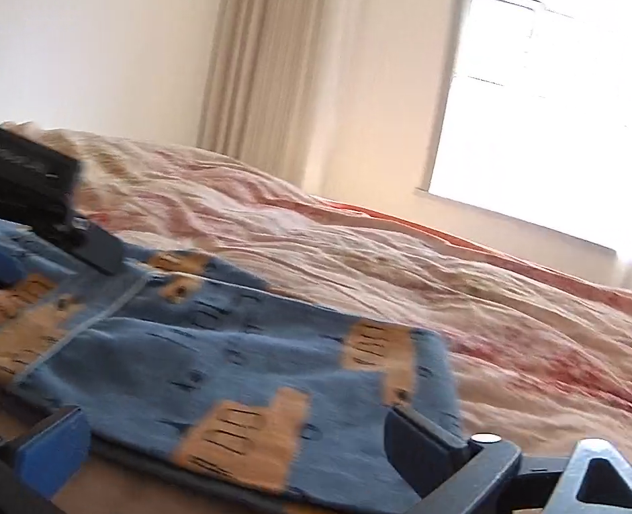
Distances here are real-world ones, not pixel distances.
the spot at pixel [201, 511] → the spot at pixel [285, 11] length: 2956 mm.
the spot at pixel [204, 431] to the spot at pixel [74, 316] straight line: 97 mm.
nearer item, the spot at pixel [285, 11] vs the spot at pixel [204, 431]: The spot at pixel [204, 431].
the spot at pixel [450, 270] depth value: 557 mm.
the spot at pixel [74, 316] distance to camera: 229 mm.
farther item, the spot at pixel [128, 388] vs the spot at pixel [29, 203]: The spot at pixel [128, 388].
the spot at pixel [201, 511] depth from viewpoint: 159 mm.
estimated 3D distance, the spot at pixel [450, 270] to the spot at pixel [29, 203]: 474 mm.
